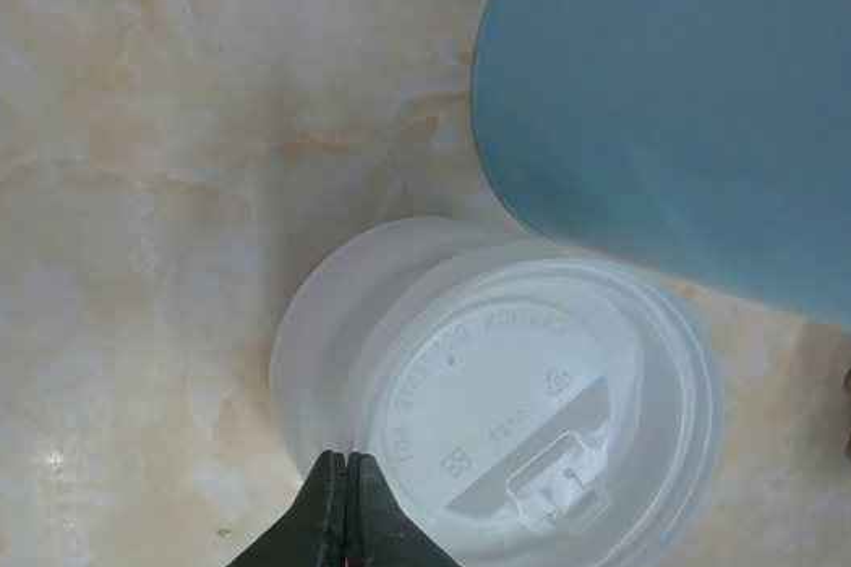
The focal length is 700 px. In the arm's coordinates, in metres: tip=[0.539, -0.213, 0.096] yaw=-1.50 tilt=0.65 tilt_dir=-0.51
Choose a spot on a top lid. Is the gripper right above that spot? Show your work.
Top lid: pixel (532, 423)
Spot straight below the gripper: (256, 369)
Error right in the image ≈ 0.050 m
Error up in the image ≈ 0.001 m
Image right, in the arm's axes = (cos(yaw), sin(yaw)) = (cos(-1.50), sin(-1.50)) = (0.071, -0.997)
Image up, in the arm's axes = (-sin(yaw), cos(yaw)) = (0.997, 0.071)
Move = error right × image right + error up × image up = 0.050 × (0.071, -0.997) + 0.001 × (0.997, 0.071) = (0.005, -0.050) m
Goal = tip + move = (0.539, -0.213) + (0.005, -0.050) = (0.544, -0.263) m
Distance to move = √(0.005² + (-0.050)²) = 0.050 m
Lined up (within 0.02 m)? 0.050 ≥ 0.02, so no
